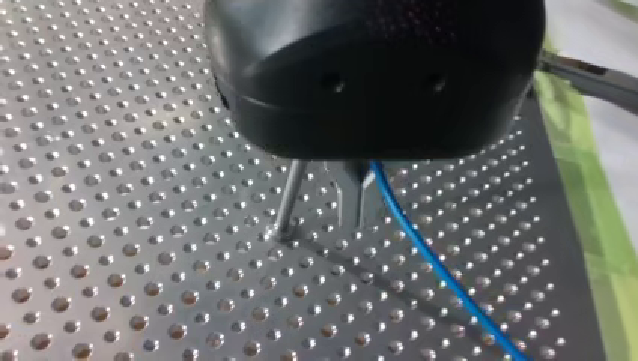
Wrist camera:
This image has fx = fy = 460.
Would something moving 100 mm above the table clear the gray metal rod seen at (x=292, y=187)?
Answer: Yes.
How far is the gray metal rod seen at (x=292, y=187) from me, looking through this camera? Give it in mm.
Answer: 259 mm.
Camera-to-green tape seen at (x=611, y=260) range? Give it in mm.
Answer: 350 mm.
